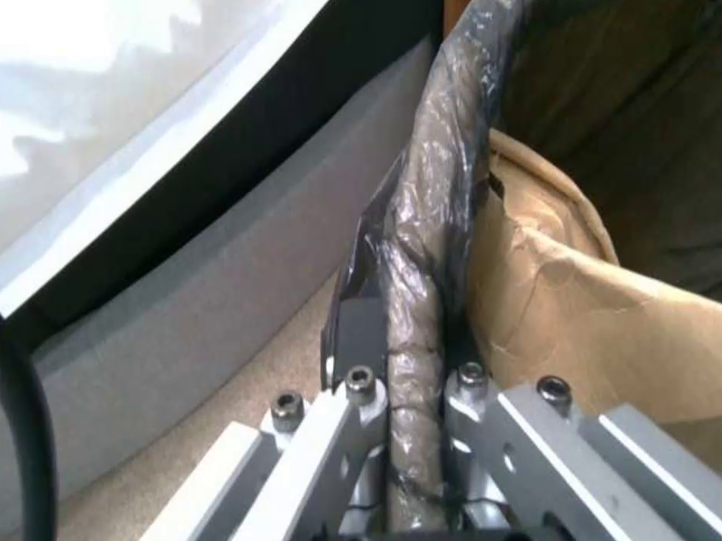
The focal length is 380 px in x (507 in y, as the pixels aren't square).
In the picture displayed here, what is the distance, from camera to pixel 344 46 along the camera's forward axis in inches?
22.00

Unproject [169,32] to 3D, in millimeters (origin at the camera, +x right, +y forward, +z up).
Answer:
(-170, 336, 159)

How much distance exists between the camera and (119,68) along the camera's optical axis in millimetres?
329

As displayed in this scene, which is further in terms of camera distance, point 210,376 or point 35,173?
point 210,376

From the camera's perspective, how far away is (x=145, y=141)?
349mm

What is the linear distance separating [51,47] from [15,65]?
28mm

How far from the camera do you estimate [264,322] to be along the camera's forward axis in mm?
626

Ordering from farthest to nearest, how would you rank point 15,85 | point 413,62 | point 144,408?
1. point 413,62
2. point 144,408
3. point 15,85

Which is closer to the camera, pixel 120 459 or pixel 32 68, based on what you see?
pixel 32 68

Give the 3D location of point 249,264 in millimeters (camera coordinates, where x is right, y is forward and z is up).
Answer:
(-160, 545, 6)

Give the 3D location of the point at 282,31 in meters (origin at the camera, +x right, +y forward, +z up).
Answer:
(-0.079, 0.382, 0.181)

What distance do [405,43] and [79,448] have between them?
701mm

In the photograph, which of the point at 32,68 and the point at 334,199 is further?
the point at 334,199

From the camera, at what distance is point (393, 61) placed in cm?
68.2

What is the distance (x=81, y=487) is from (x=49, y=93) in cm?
46.5

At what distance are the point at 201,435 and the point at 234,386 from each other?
0.074 metres

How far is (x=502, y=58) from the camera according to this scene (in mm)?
129

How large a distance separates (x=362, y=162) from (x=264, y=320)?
264 mm

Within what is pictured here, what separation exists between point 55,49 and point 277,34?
18.5 cm

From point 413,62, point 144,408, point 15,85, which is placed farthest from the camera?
point 413,62

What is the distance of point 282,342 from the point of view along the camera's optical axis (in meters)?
0.651

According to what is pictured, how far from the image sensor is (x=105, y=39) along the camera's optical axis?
0.317 meters

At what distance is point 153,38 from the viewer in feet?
1.088
